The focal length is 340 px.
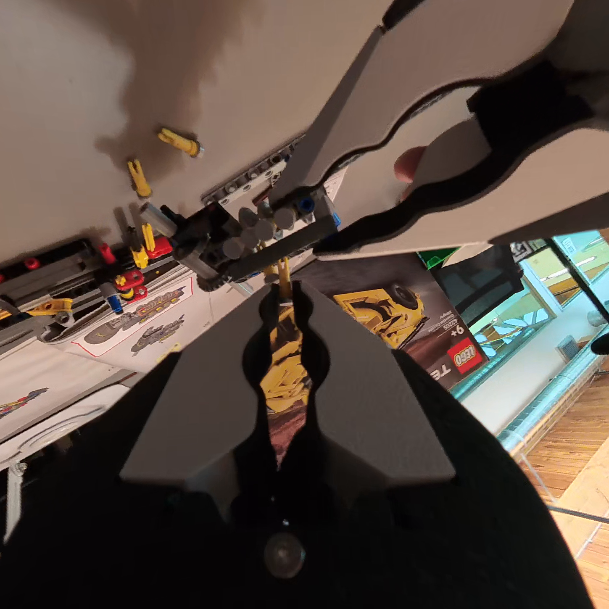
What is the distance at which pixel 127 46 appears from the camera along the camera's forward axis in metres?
0.11

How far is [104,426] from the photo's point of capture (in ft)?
0.23

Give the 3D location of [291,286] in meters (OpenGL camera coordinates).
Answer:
(-0.006, 0.007, -0.146)

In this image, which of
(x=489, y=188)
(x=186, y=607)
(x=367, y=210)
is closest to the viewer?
(x=186, y=607)

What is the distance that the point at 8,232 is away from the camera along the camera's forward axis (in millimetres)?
141

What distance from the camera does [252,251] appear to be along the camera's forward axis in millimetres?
154

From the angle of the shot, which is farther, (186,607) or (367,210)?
(367,210)

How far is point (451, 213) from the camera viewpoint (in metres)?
0.12

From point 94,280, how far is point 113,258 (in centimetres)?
2.9

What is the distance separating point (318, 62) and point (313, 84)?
12 millimetres

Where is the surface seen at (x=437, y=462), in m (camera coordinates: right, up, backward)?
(0.026, -0.031, -0.066)

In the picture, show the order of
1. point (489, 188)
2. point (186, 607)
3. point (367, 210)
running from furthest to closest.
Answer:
point (367, 210) → point (489, 188) → point (186, 607)

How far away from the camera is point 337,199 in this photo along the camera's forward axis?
34.4 centimetres

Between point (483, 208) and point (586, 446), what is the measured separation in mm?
5455

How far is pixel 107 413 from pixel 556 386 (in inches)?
195.78

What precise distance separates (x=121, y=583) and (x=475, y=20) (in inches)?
5.09

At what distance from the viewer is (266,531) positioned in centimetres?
5.0

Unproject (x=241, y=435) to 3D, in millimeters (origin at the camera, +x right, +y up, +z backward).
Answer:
(-13, -28, -70)

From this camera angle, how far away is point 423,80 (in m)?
0.09

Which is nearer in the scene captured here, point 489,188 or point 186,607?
point 186,607

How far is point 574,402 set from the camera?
16.718 feet

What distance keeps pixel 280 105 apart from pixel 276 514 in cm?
18.2
